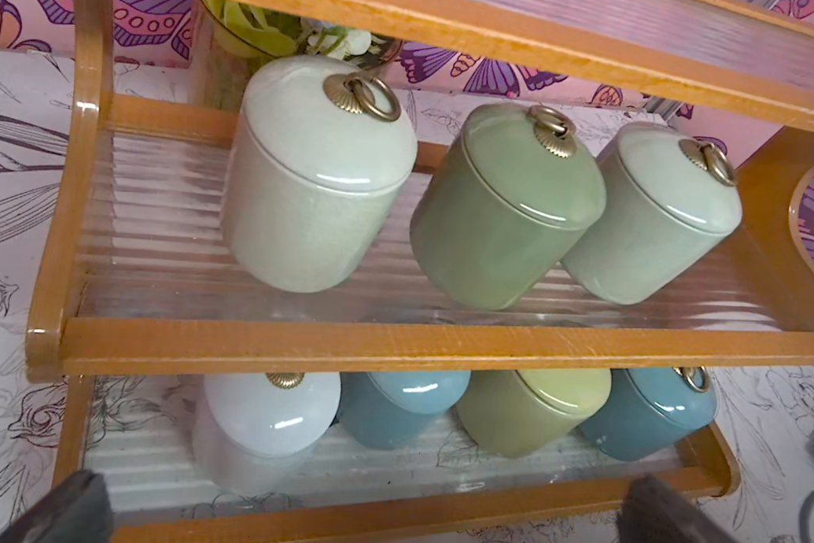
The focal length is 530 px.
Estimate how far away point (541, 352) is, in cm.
26.8
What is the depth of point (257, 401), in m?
0.267
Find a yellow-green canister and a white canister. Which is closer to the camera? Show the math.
Yellow-green canister: at (516, 408), depth ≈ 34.5 cm
White canister: at (673, 211), depth ≈ 26.2 cm
Compare the depths: 26.2 < 34.5
Answer: white canister
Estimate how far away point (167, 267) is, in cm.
23.9
